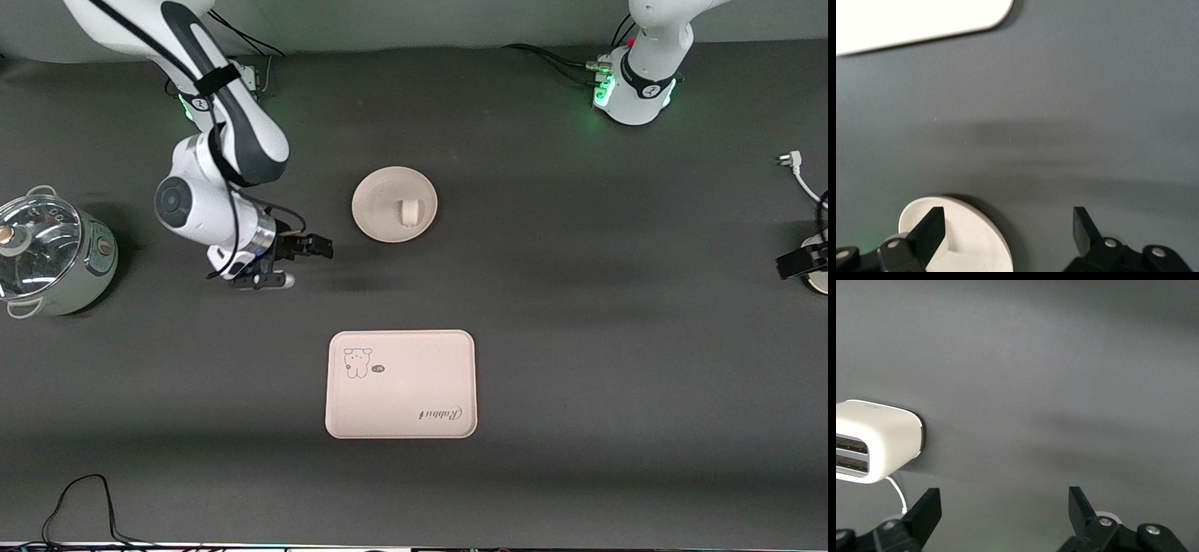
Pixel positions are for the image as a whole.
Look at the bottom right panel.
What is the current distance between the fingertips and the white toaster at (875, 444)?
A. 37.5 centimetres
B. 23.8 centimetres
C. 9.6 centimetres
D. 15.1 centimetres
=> A.
